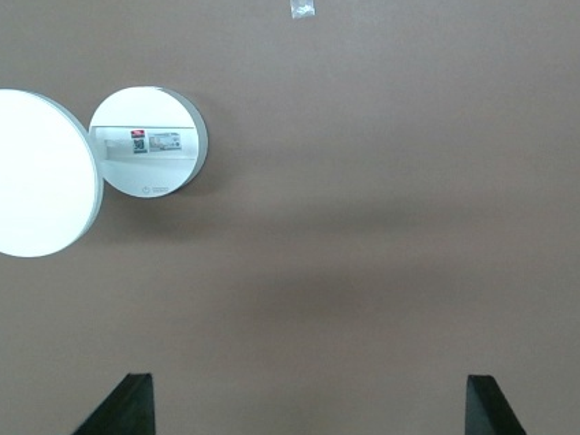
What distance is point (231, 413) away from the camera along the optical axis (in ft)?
2.22

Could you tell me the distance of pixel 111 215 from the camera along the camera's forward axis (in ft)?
2.08

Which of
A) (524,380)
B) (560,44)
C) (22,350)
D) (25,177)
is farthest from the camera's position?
(22,350)

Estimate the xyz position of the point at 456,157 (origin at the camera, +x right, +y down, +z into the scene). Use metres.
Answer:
(0.186, -0.067, 0.575)

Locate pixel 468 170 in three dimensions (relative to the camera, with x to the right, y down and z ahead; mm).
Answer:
(200, -53, 576)

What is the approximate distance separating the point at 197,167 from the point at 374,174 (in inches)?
7.68

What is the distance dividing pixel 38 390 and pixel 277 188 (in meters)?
0.39

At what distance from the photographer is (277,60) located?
57.2cm

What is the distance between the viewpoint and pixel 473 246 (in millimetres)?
595

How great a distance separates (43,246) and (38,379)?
37.4 cm

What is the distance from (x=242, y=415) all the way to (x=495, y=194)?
1.332 feet

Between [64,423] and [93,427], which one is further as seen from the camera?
[64,423]

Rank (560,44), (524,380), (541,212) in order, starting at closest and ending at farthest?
(560,44)
(541,212)
(524,380)

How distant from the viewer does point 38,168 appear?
377 mm

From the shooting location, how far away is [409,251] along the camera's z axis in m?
0.60

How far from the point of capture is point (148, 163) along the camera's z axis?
0.58 m

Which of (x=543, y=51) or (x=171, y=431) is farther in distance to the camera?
(x=171, y=431)

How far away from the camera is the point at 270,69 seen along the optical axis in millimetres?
575

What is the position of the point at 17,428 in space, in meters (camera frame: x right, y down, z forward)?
(-0.338, 0.262, 0.712)

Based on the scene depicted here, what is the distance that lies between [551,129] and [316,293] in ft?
1.07

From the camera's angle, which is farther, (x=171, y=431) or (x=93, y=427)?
(x=171, y=431)

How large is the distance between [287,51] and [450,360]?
0.41 m

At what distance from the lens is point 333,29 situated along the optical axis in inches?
21.95
